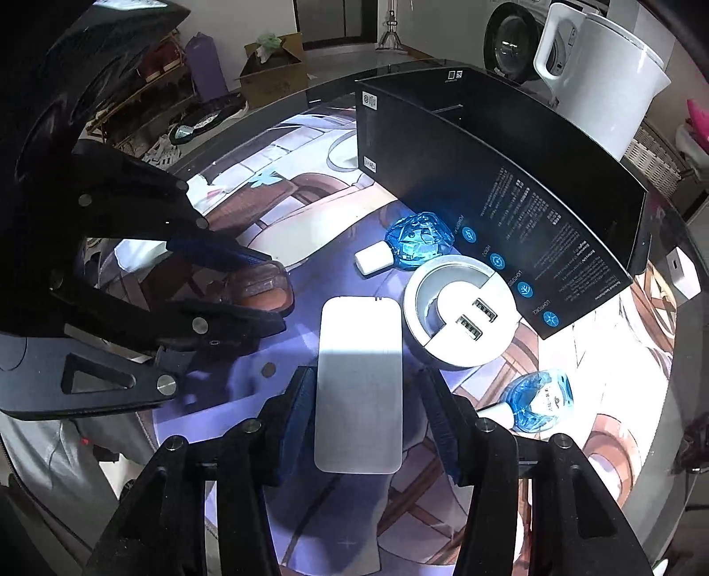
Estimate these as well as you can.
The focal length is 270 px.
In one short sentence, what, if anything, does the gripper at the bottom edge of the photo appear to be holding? It does not appear to be holding anything, as its jaws are open.
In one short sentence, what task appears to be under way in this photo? The robot appears to be preparing to pick up an item from the table.
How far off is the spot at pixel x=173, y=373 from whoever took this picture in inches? 3
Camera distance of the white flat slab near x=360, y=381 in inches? 5
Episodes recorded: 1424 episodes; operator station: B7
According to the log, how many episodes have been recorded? 1424 episodes
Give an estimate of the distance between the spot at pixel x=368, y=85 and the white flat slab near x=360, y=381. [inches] 6
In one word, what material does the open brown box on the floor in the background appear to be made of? Cardboard
